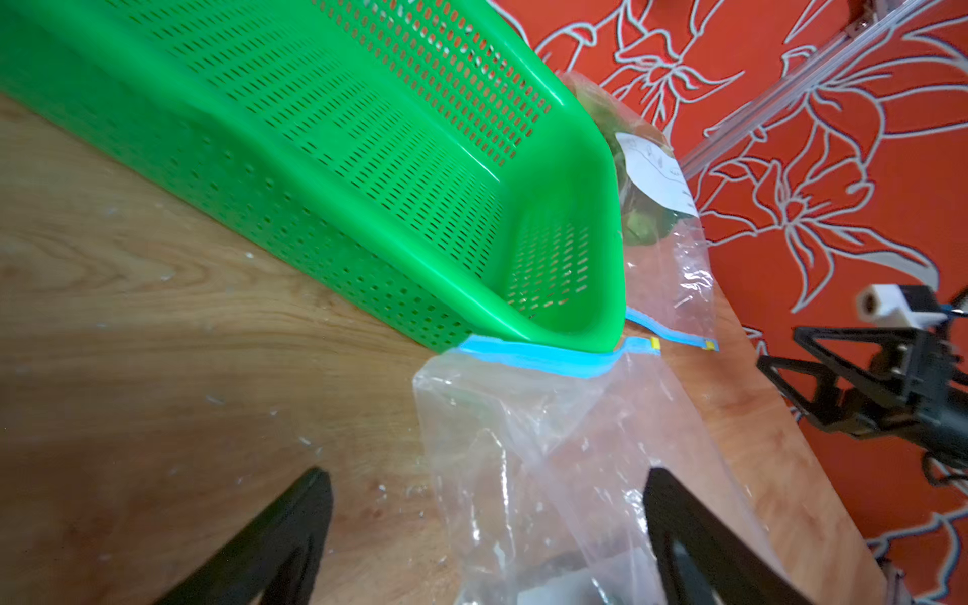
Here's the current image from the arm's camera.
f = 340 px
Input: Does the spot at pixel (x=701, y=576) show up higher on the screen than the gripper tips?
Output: No.
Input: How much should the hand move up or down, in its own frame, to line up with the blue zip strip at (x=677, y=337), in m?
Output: Go 0.142 m down.
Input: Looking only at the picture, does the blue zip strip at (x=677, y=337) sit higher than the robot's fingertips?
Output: Yes.
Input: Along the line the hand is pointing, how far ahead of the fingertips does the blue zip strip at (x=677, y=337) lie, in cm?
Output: That'd be 28.1 cm.
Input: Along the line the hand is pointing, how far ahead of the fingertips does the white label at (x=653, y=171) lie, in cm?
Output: That'd be 34.6 cm.
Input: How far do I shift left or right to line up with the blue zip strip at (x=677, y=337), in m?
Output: Just about 0.227 m to the right.
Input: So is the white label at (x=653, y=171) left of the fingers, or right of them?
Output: Confirmed: right.
